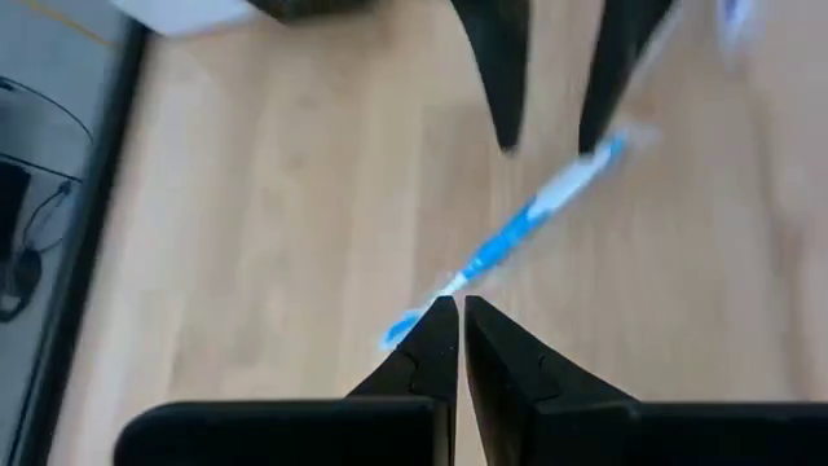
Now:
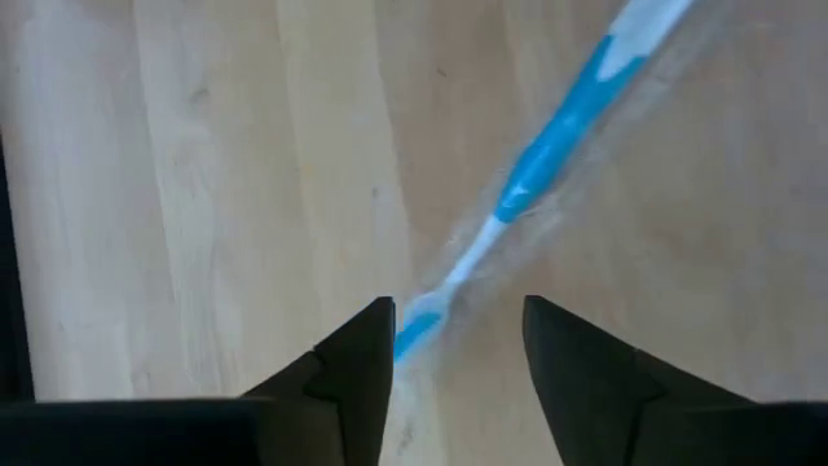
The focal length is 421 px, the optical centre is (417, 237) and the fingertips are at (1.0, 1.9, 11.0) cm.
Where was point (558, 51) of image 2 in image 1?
[512, 193]
